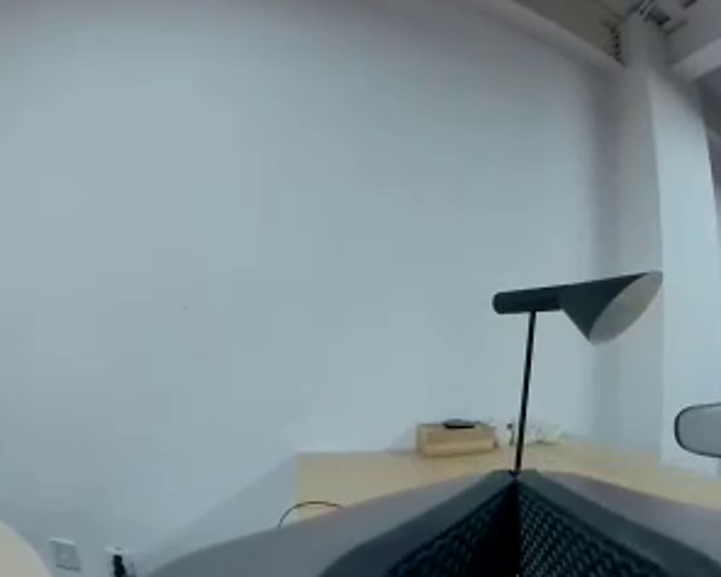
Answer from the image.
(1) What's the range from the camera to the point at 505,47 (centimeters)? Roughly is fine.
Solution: 138 cm.
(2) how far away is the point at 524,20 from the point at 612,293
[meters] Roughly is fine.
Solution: 1.59 m.
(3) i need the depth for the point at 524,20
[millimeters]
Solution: 1361 mm.
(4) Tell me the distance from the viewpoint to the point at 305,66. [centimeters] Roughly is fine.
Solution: 122 cm.
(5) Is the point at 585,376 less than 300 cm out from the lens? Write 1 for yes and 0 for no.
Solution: 1
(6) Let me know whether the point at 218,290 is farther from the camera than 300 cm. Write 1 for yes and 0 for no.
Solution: 0
